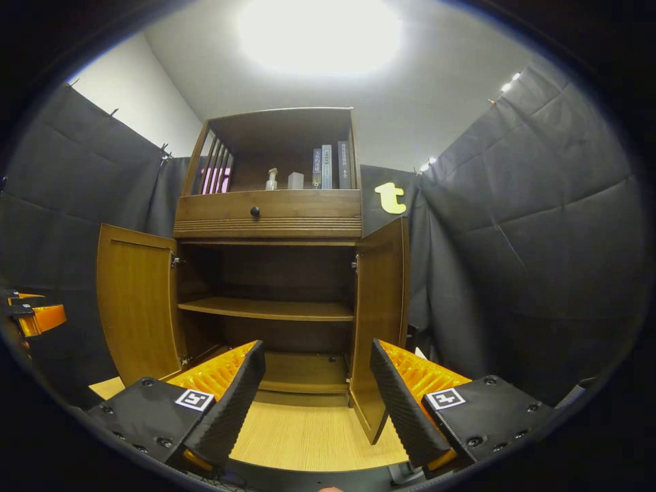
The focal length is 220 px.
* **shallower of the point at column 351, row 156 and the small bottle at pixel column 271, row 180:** the point at column 351, row 156
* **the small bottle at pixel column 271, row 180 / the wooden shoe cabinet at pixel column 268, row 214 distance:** 348 mm
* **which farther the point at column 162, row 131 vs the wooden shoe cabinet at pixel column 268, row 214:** the point at column 162, row 131
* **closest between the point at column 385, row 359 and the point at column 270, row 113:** the point at column 385, row 359
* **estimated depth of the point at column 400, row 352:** 119 mm
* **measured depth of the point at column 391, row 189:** 1469 mm
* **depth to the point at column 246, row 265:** 934 mm
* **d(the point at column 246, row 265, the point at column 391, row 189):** 1123 mm
